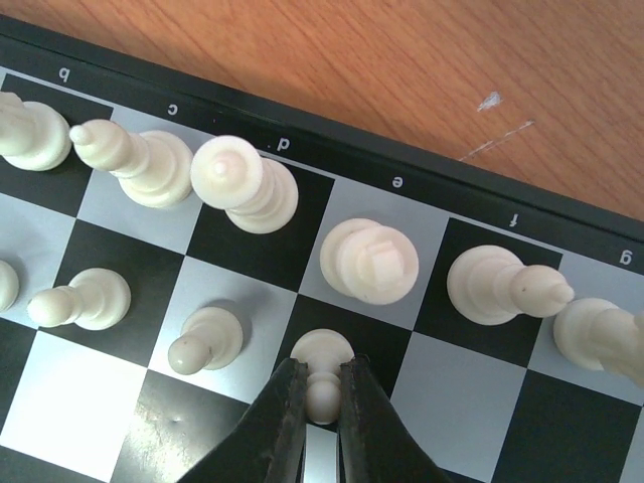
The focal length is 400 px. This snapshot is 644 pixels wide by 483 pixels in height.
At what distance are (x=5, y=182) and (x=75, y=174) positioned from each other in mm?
19

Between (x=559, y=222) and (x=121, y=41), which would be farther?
(x=121, y=41)

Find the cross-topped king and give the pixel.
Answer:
[369, 260]

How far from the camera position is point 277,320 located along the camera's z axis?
10.3 cm

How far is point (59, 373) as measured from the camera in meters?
0.104

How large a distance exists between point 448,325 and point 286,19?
0.104m

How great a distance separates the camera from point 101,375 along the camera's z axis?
4.08 inches

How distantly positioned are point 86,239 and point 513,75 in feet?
0.440

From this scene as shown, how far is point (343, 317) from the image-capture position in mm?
103

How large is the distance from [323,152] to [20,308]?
9.1cm

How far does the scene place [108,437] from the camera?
103mm

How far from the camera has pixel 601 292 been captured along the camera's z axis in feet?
0.336

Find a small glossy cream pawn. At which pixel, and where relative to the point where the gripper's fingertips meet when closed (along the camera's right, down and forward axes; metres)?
(322, 348), offset (-0.001, -0.008, -0.002)

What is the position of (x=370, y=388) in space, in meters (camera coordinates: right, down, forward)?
(0.009, 0.027, 0.072)

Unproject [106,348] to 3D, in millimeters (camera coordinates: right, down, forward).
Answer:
(-58, 29, 104)

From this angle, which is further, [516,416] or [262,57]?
[262,57]

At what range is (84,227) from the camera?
0.105 meters

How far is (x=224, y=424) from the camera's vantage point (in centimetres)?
10.3
